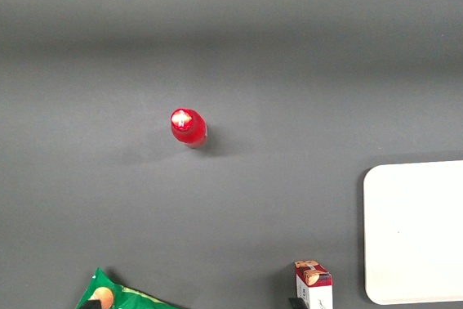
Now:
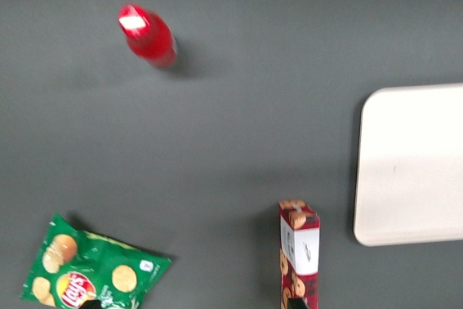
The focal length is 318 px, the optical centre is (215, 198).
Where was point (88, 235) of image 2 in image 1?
[123, 288]
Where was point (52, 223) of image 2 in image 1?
[94, 276]
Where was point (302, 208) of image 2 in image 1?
[315, 267]
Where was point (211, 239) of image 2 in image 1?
[233, 296]
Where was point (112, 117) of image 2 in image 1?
[151, 186]
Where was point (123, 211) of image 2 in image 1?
[155, 267]
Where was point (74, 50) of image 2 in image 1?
[126, 134]
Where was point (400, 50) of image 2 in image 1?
[391, 133]
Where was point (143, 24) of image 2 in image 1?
[188, 120]
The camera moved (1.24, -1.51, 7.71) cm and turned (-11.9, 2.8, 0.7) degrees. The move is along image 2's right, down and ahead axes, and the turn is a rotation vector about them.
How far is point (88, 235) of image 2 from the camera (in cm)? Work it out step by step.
Same point in image 1: (123, 288)
Lens distortion: small
Without the rotation = (123, 288) rotated by (11.9, -2.8, -0.7) degrees = (110, 222)
Parallax in x = 110 - 88 = 22 px
Pixels from centre = 110 - 215 = -105 px
Depth = (focal length * move right - pixels from centre * move ahead) / parallax = (318 * 1.24 - (-105) * 7.71) / 22 = (394.32 - (-809.55)) / 22 = 1203.87 / 22 = 54.7 cm
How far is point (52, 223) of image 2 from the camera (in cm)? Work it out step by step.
Same point in image 1: (94, 276)
Lens distortion: small
Without the rotation = (94, 276) rotated by (11.9, -2.8, -0.7) degrees = (80, 211)
Parallax in x = 80 - 52 = 28 px
Pixels from centre = 80 - 215 = -135 px
Depth = (focal length * move right - pixels from centre * move ahead) / parallax = (318 * 1.24 - (-135) * 7.71) / 28 = (394.32 - (-1040.85)) / 28 = 1435.17 / 28 = 51.3 cm
